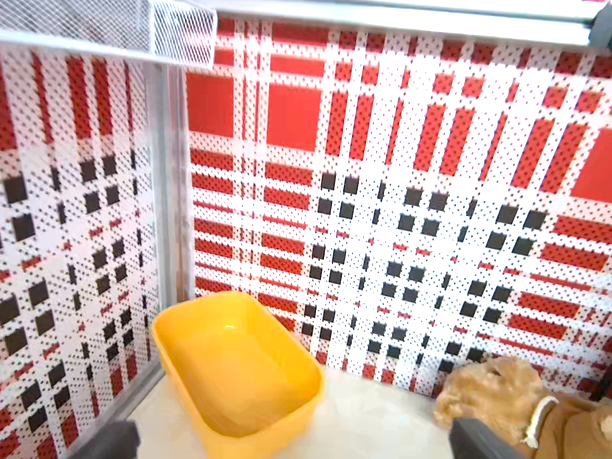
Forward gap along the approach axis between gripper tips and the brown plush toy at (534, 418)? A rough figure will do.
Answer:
7 inches.
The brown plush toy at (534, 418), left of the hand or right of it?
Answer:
Right.
